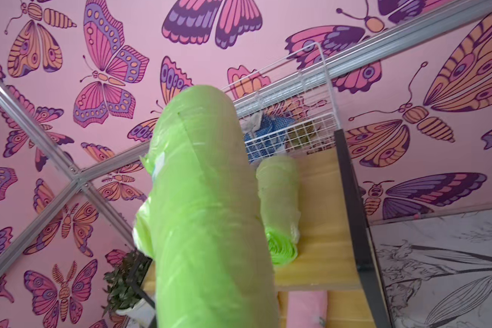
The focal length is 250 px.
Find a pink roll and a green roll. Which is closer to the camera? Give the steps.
Pink roll: at (306, 303), depth: about 35.4 cm
Green roll: at (279, 180), depth: about 30.5 cm
Comparison: 30.5 < 35.4
Closer: green roll
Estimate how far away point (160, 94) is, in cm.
61.3
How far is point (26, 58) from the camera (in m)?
0.65
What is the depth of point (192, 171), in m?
0.10
